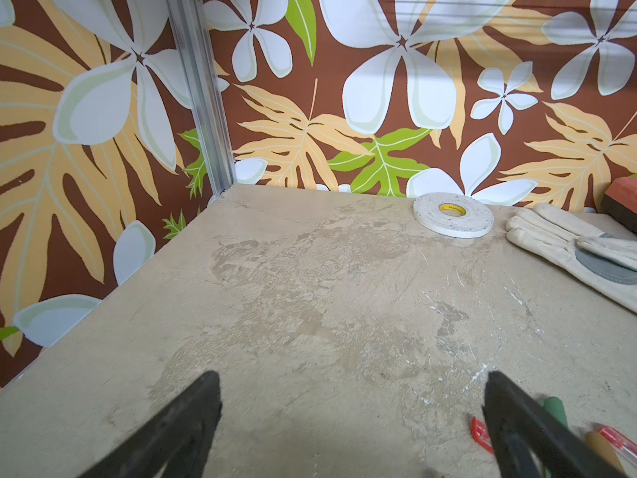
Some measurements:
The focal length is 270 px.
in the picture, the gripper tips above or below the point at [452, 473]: above
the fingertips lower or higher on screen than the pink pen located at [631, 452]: higher
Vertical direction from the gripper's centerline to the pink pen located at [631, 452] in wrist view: down
